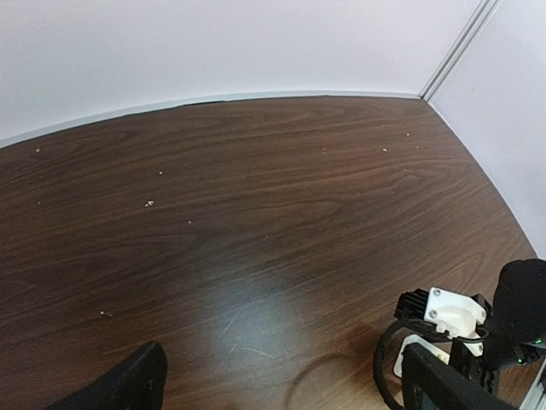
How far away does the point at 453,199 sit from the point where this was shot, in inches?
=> 19.6 in
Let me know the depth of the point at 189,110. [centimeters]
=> 42.6 cm
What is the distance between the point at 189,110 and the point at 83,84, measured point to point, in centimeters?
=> 18.1 cm
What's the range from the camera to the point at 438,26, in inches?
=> 20.5 in
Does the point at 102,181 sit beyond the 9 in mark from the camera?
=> Yes
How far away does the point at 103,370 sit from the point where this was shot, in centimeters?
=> 21.6 cm
